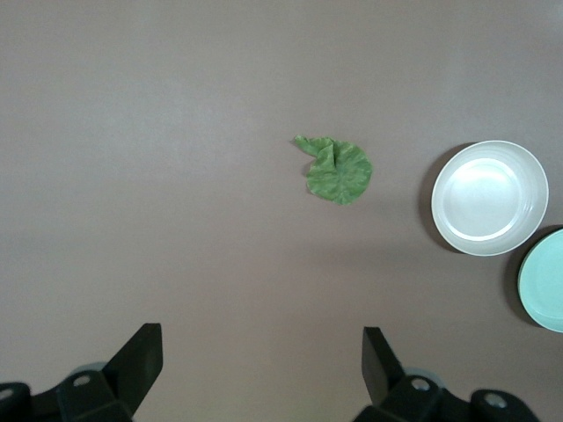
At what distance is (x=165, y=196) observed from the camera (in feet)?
1.96

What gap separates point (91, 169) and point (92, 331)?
30.3 centimetres

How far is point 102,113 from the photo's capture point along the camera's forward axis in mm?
576

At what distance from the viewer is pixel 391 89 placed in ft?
1.87

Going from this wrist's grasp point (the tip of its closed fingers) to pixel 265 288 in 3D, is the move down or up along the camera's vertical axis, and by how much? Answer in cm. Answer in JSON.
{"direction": "down", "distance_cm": 7.3}

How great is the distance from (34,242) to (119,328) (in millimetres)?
217

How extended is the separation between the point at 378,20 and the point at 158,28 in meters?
0.36

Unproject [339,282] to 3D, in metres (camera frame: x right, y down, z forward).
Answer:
(0.100, 0.124, 0.622)

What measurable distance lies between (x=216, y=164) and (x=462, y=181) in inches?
16.77

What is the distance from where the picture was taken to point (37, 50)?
0.56m

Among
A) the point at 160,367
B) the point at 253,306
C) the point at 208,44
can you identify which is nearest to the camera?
the point at 160,367

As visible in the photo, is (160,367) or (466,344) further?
(466,344)

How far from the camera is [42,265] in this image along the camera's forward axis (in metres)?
0.62

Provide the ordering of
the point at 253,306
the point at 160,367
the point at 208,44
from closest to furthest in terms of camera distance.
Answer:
the point at 160,367 → the point at 208,44 → the point at 253,306

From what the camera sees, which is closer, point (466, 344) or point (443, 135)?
point (443, 135)

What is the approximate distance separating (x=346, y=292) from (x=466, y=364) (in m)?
0.28

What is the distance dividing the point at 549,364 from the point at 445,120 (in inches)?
19.99

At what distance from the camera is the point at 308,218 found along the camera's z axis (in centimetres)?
60.4

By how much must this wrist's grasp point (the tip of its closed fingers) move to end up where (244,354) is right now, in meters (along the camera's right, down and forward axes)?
(-0.064, 0.203, 0.479)

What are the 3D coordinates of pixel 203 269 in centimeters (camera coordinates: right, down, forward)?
(-14.6, 9.9, 61.8)

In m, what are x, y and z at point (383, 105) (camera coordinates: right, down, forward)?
(0.167, -0.186, 0.574)

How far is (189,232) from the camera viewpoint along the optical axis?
0.61 metres

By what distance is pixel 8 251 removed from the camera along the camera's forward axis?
612 millimetres

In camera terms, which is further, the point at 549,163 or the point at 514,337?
the point at 514,337

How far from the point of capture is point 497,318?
2.074 ft

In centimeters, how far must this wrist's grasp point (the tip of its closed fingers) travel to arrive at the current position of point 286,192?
44.4

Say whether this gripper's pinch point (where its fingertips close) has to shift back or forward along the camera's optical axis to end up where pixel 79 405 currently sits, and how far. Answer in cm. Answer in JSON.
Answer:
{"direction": "back", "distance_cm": 7.2}
